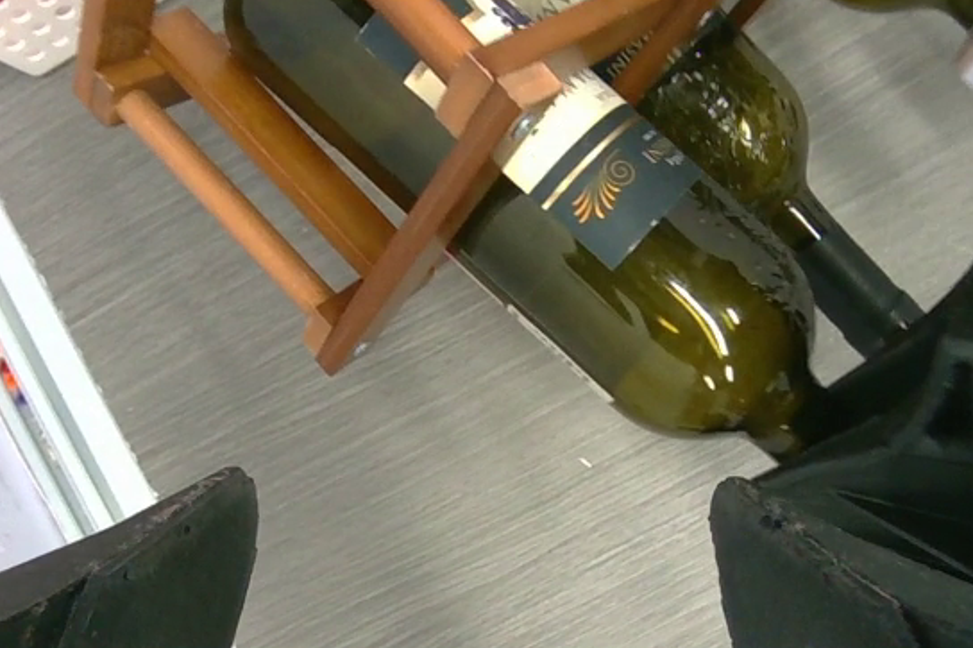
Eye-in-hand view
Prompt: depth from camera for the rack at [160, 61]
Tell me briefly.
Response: The camera is 25.7 centimeters from the rack.

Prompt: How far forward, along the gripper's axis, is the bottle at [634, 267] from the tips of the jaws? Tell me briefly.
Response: 9.2 centimeters forward.

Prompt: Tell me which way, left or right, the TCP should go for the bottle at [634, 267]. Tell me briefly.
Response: Looks like right.

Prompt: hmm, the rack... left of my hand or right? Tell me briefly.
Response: Looks like left.

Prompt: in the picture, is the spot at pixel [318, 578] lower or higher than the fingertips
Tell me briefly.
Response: The spot at pixel [318, 578] is lower in the picture.

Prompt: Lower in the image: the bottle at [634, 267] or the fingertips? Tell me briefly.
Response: In the image, the fingertips appear lower than the bottle at [634, 267].

